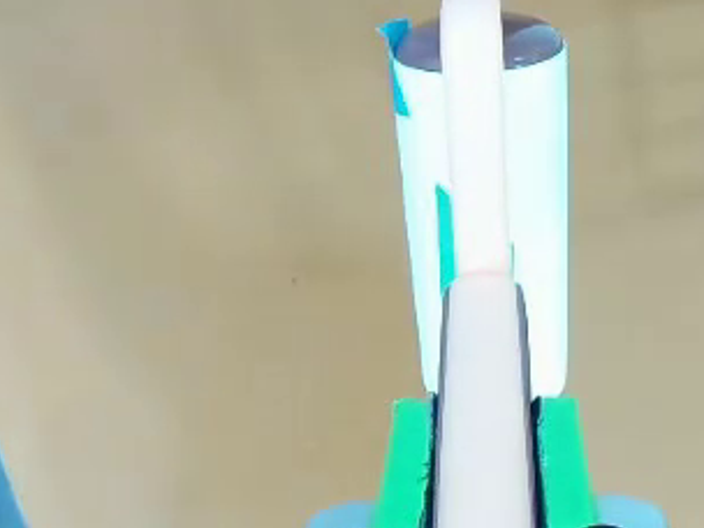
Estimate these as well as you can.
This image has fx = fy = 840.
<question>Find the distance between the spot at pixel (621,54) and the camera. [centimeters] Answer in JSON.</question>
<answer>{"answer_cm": 41.0}</answer>
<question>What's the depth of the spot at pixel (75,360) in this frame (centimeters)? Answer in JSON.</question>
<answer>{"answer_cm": 44.3}</answer>
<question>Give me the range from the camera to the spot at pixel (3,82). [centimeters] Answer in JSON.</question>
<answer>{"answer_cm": 41.0}</answer>
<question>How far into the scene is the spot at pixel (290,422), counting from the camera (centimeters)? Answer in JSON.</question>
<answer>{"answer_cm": 45.2}</answer>
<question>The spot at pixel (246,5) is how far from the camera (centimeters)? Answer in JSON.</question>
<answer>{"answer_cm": 40.4}</answer>
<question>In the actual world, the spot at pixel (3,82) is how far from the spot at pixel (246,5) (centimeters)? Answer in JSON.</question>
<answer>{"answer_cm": 13.5}</answer>
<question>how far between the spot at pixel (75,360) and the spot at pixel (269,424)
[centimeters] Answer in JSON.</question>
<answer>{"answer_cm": 11.2}</answer>
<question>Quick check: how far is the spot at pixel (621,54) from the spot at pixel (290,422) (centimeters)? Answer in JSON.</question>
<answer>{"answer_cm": 26.4}</answer>
